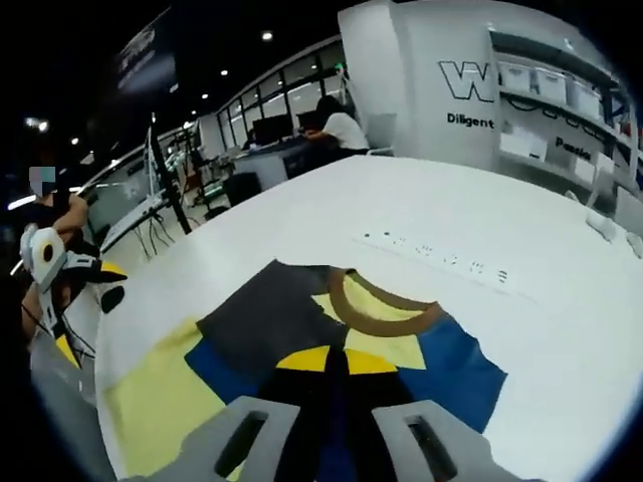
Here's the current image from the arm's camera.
Prompt: Quick one: depth of the desk seen at (291, 198), in cm? Use a full sentence.
Response: Along the camera's viewing axis, the desk seen at (291, 198) is 58.3 cm out.

Prompt: Which has the lower depth value, point (497, 232) or the brown collar seen at (381, 318)? Use a full sentence.
Response: Out of point (497, 232) and the brown collar seen at (381, 318), closest to the camera is the brown collar seen at (381, 318).

Prompt: Which of point (271, 245) and point (204, 123) is the camera farther from? Use a full sentence.
Response: Of the pair point (271, 245) and point (204, 123), the one farther out is point (204, 123).

Prompt: Of point (208, 196) and point (363, 254), which one is farther from the camera? Use a full sentence.
Response: Of point (363, 254) and point (208, 196), the one sitting further away is point (208, 196).

Prompt: Quick one: depth of point (481, 343), in cm? Use a full sentence.
Response: Along the camera's viewing axis, point (481, 343) is 16.3 cm out.

